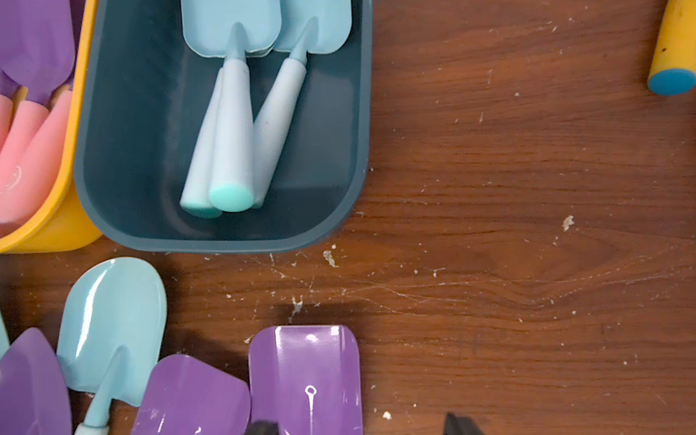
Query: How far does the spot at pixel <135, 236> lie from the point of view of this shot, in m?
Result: 0.20
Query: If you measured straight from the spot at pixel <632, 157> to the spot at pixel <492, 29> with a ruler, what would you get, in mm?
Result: 132
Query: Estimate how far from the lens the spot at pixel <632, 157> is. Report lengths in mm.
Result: 263
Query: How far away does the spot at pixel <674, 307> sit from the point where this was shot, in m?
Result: 0.24
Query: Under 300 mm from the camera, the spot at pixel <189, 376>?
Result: yes
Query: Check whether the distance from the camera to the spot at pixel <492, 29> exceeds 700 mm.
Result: no
